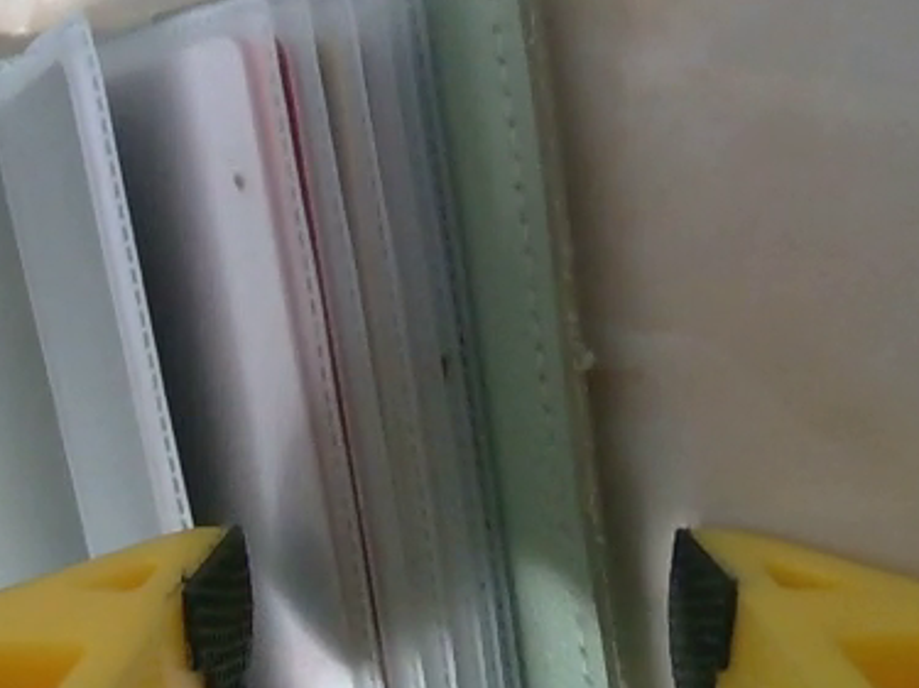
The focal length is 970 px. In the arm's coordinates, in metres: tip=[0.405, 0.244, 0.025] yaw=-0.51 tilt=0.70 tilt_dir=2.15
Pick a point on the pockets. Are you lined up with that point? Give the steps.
Pockets: at (236, 324)
Going straight down, the gripper lands at: (493, 553)
Offset right in the picture ≈ -0.020 m
Offset up in the picture ≈ 0.024 m
Picture right, in the arm's axes = (cos(yaw), sin(yaw)) = (cos(-0.51), sin(-0.51)) = (0.873, -0.488)
Picture up, in the arm's axes = (-sin(yaw), cos(yaw)) = (0.488, 0.873)
Move = offset right × picture right + offset up × picture up = -0.020 × (0.873, -0.488) + 0.024 × (0.488, 0.873) = (-0.006, 0.031) m
New position = tip + move = (0.405, 0.244) + (-0.006, 0.031) = (0.399, 0.275) m
Length of the move = √((-0.006)² + 0.031²) = 0.032 m
Lined up (within 0.02 m)? 0.032 ≥ 0.02, so no
